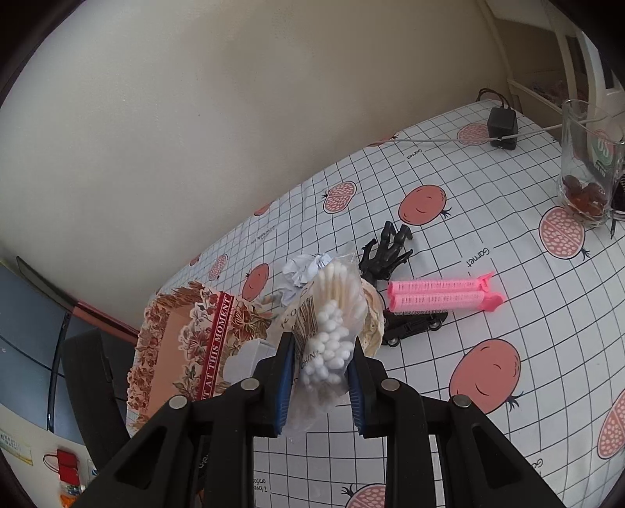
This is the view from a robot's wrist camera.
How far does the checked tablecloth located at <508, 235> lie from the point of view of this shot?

7.5 inches

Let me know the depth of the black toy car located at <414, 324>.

8.1 inches

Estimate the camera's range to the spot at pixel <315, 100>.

15.0 inches

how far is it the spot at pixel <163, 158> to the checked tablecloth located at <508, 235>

26.3 inches

